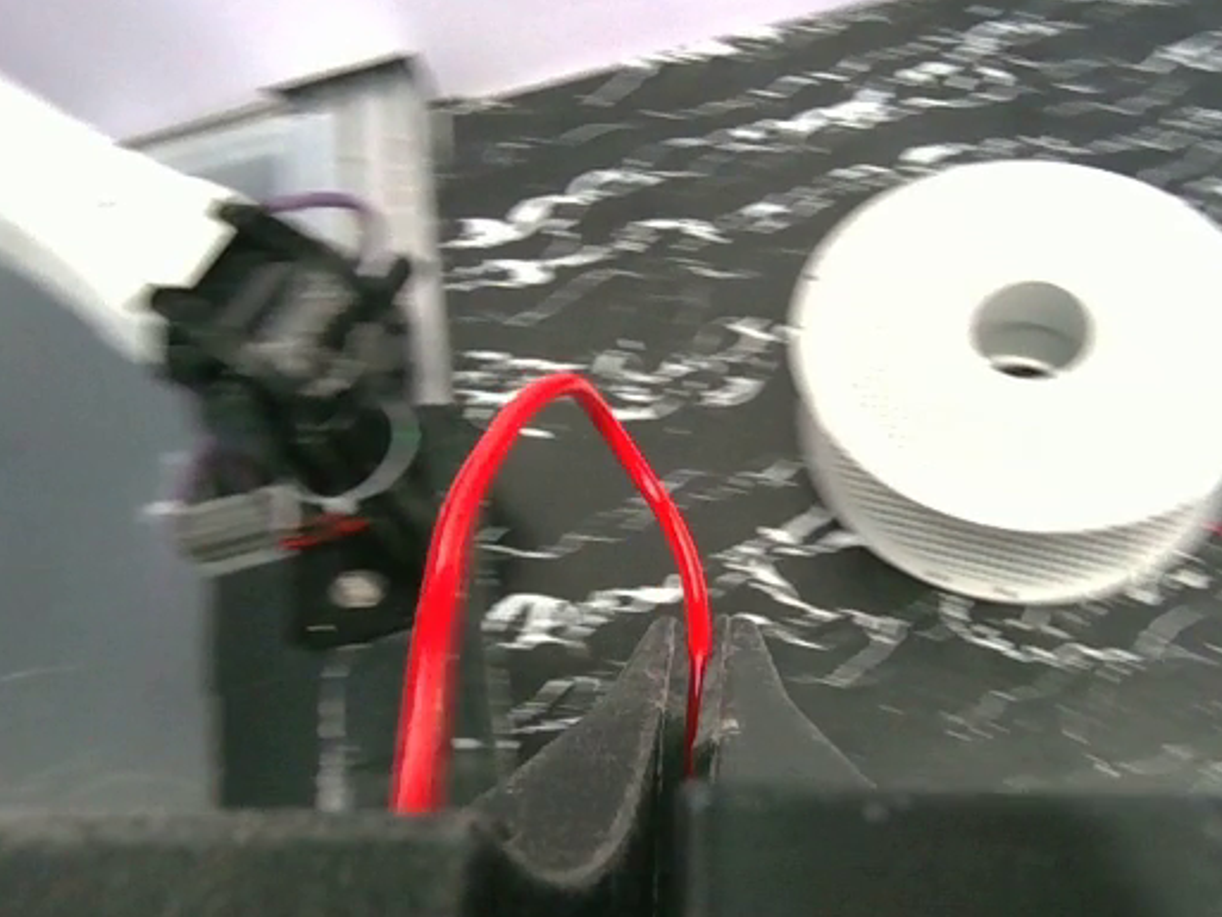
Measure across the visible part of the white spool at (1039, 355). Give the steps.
Actual span ≈ 20.5 cm
Endpoints: (1039, 163), (1039, 601)
Span in the image = 601 - 163 = 438 px
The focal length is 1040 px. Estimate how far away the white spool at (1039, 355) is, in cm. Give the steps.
Distance from the camera = focal length · actual span / span in the image = 1040 · 20.5 / 438 = 48.7 cm
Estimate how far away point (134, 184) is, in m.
0.390
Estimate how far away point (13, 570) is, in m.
0.523
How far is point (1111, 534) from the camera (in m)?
0.427
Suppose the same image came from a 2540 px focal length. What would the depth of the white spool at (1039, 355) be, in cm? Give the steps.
Distance from the camera = focal length · actual span / span in the image = 2540 · 20.5 / 438 = 118.9 cm
